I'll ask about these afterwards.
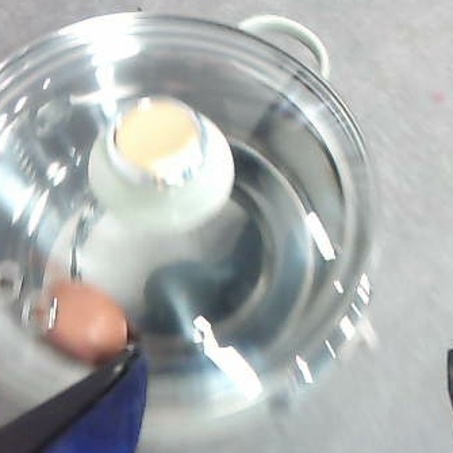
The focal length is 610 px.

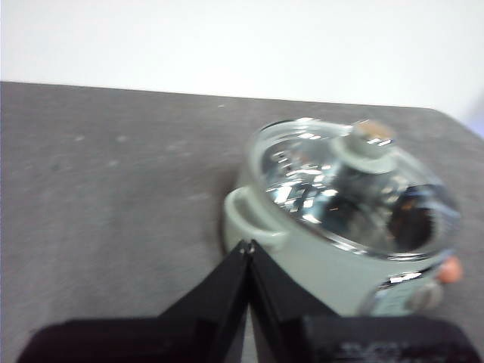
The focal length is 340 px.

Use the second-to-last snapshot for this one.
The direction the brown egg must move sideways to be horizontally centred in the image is right.
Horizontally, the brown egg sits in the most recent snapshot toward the right.
